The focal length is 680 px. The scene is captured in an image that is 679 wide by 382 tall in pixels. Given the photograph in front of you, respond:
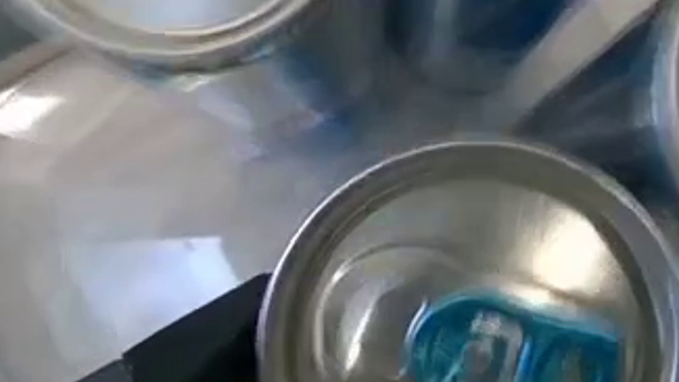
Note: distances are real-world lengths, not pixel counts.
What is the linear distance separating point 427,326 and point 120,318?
6.73 inches

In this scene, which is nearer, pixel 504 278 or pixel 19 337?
pixel 504 278

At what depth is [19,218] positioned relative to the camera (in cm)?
23.3

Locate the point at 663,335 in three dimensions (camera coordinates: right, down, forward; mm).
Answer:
(38, 17, 76)

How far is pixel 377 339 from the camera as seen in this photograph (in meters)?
0.08

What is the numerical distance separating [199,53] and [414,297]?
3.8 centimetres

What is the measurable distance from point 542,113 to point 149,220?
0.433 feet

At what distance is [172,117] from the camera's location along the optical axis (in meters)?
0.23

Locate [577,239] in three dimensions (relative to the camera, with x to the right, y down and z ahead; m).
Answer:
(0.029, 0.006, 0.080)

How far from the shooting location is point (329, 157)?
222mm

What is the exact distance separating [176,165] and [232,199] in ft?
0.07

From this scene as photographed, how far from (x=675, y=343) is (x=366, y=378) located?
0.119ft

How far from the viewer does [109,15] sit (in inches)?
3.28

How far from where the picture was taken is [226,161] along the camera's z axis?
22.5cm

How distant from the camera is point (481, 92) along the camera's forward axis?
20.6cm

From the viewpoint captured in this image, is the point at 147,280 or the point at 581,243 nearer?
the point at 581,243

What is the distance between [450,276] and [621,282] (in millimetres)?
20

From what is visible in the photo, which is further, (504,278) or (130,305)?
(130,305)

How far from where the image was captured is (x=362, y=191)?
0.08m

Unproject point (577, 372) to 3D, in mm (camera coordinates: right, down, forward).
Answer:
(28, 21, 77)

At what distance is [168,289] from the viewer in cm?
22.6
